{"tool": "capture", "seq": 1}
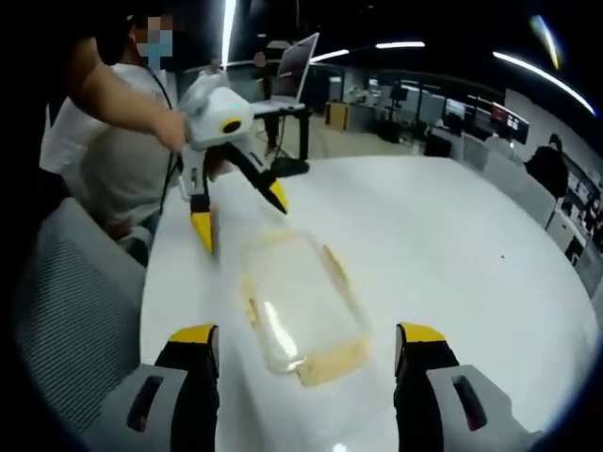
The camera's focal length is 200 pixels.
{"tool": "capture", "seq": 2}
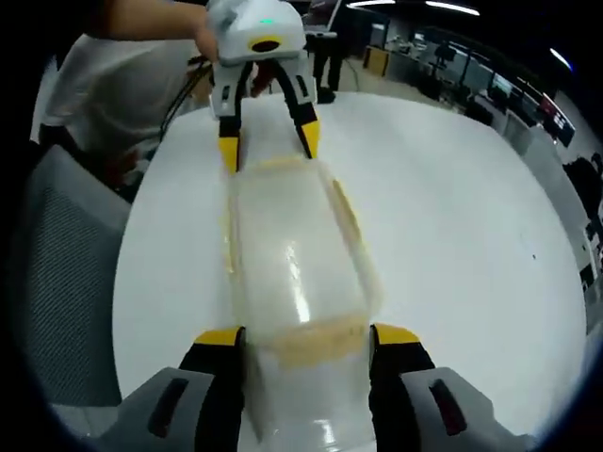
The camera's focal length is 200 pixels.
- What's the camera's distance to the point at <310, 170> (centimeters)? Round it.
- Relative to the camera, the point at <310, 170> sits at a depth of 22 cm.
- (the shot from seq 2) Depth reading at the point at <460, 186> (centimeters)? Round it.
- Seen from the camera, the point at <460, 186> lies at a depth of 23 cm.
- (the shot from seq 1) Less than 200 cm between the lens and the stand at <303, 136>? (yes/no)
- Yes
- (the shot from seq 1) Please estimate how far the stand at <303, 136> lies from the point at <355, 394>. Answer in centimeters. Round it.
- From the stand at <303, 136> to the point at <355, 394> it is 77 cm.
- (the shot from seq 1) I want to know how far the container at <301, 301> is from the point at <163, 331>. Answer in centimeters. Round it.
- A string stretched from the container at <301, 301> to the point at <163, 331> would measure 16 cm.
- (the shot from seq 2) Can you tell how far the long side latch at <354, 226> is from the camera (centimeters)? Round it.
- As far as I can tell, the long side latch at <354, 226> is 18 cm from the camera.
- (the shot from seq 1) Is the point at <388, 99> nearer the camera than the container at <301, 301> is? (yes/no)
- No
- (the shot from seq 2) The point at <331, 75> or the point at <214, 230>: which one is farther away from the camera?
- Measured from the camera, the farther of the point at <331, 75> and the point at <214, 230> is the point at <331, 75>.
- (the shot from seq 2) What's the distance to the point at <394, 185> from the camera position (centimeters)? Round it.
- The distance between the lens and the point at <394, 185> is 22 cm.
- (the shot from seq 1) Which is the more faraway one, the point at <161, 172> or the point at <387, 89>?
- Of the two, the point at <161, 172> and the point at <387, 89>, the farther is the point at <387, 89>.
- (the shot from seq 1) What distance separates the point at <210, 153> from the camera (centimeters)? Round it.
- The point at <210, 153> lies at roughly 23 cm from the camera.
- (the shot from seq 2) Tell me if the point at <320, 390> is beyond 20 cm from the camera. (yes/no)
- No
